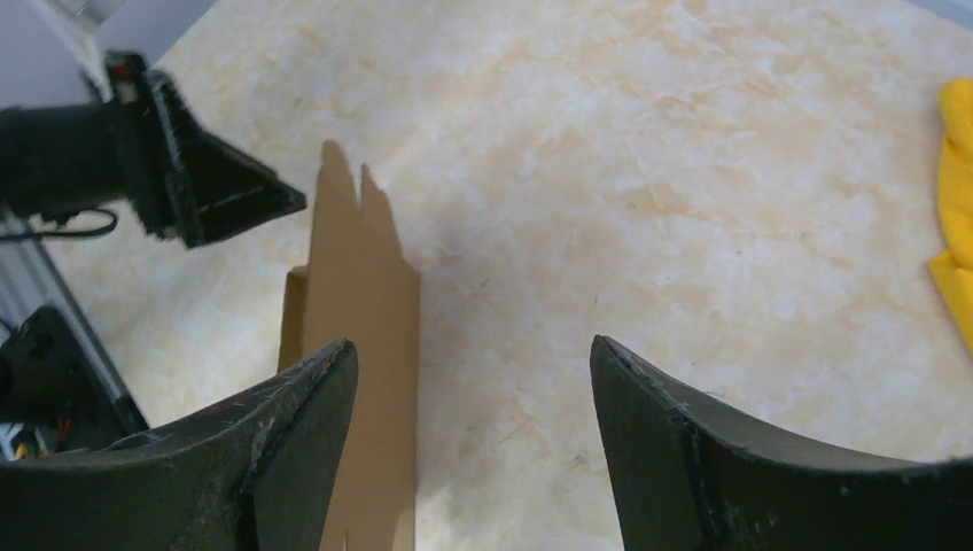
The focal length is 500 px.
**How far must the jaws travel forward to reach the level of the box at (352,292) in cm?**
9.4 cm

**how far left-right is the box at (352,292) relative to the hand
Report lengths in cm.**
Left by 7.1 cm

